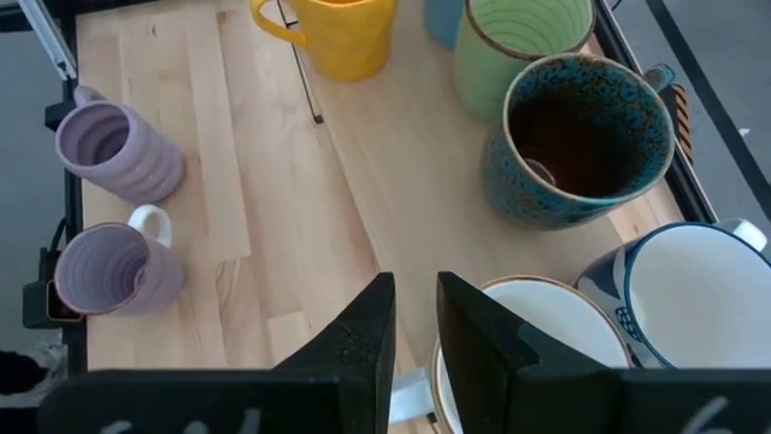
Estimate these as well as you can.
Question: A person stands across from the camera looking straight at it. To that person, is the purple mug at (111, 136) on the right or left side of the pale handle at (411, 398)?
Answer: right

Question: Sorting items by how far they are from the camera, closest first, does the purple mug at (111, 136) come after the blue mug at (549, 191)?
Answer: yes

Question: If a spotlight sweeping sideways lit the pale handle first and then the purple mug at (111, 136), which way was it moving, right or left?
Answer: left

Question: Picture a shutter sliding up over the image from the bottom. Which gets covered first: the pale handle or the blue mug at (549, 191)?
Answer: the pale handle

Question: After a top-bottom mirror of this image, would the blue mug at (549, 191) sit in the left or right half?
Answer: right

